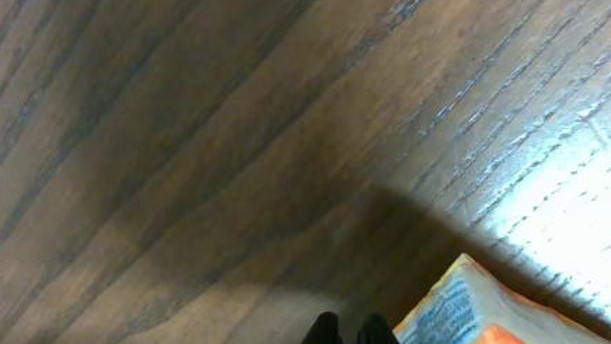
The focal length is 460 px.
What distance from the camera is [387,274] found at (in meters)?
0.107

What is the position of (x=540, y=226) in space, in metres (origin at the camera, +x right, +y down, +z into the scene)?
(0.052, 0.012, 0.096)

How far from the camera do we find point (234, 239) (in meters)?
0.112

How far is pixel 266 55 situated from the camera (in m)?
0.098

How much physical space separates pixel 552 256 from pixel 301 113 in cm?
6.4

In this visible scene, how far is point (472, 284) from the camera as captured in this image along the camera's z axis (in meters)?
0.095

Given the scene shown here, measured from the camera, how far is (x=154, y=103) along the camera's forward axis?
0.106m

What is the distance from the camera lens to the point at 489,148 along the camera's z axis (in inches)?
3.68

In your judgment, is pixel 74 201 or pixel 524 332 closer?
pixel 524 332

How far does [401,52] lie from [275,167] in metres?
0.037

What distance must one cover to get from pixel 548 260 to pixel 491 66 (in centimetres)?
4.5

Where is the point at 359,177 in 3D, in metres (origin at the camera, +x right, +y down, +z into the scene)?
(0.012, 0.001, 0.101)

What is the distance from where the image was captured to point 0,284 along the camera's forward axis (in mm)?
131

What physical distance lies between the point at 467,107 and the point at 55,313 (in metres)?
0.121

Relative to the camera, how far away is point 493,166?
94 mm

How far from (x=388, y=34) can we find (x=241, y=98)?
0.035 meters

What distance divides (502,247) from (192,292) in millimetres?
77

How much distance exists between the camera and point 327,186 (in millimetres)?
103

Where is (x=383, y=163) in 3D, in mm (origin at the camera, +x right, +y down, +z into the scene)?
(17, -2, 99)

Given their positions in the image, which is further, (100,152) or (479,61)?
(100,152)
